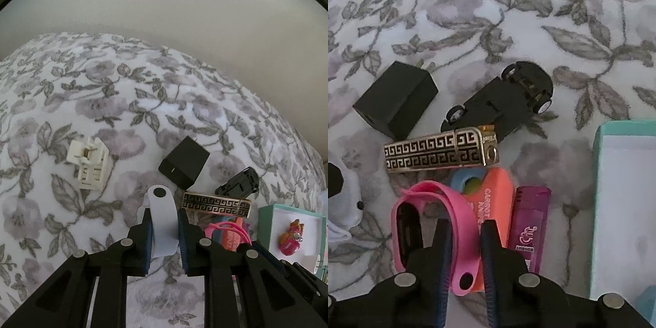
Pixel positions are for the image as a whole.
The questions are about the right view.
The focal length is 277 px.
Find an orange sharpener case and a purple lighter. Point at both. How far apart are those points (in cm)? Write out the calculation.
Orange sharpener case: at (492, 197), depth ~ 14.4 cm
Purple lighter: at (530, 225), depth ~ 14.3 cm
Difference in the image plane ~ 2.6 cm
Depth difference = 14.4 - 14.3 = 0.1 cm
Straight-line distance = sqrt(difference in the image plane**2 + depth difference**2) = sqrt(2.6**2 + 0.1**2) = 2.6 cm
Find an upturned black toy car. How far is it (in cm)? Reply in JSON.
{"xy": [503, 101], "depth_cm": 16.1}
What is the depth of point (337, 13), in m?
0.319
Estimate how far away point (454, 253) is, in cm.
11.0
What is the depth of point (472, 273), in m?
0.118
